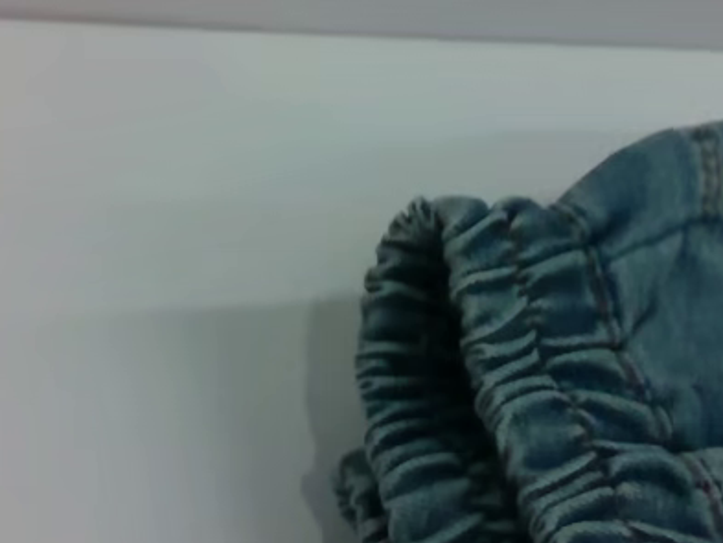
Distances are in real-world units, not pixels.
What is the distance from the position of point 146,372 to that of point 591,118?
0.177 m

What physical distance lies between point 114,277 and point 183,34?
10.8cm

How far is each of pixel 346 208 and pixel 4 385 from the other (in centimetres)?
10.6

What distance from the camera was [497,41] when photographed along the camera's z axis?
379 mm

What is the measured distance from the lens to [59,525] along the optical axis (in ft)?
0.746

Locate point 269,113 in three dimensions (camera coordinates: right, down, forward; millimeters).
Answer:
(-27, -47, 331)

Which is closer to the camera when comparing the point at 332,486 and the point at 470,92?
the point at 332,486

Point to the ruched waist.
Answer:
(523, 466)

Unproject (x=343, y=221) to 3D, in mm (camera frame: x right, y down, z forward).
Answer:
(-5, -13, 303)

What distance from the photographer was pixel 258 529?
237mm

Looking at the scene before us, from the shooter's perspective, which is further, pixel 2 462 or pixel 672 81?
pixel 672 81

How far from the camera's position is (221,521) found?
0.773 ft

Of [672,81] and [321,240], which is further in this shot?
[672,81]

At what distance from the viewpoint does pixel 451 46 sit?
1.225ft

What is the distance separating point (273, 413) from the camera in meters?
0.255

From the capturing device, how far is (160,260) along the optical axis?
28.0 centimetres

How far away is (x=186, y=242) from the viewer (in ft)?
0.940

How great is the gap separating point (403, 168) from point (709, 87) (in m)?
0.125
